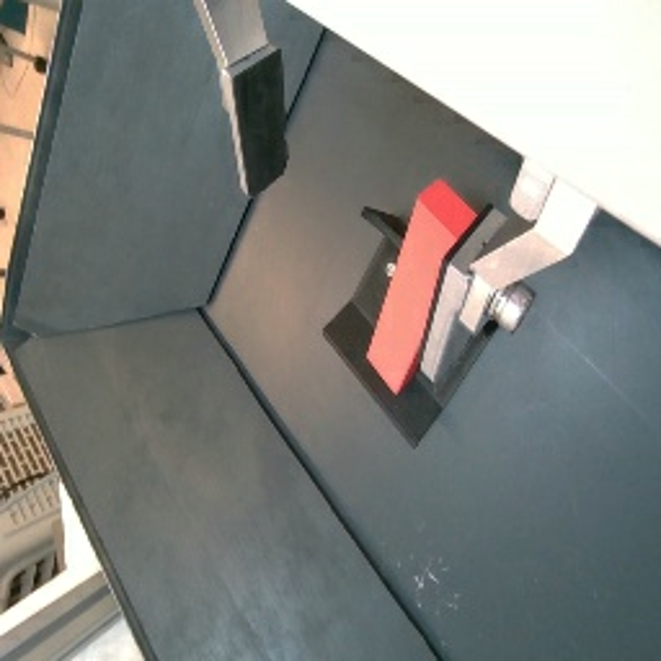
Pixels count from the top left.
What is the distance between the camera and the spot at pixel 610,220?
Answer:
Around 11.8 in
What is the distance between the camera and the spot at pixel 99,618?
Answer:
Around 17.2 in
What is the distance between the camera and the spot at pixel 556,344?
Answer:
Around 12.8 in
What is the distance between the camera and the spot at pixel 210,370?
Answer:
Around 19.5 in
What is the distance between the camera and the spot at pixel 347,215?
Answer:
Around 16.2 in
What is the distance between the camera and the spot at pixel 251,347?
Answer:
Around 19.2 in
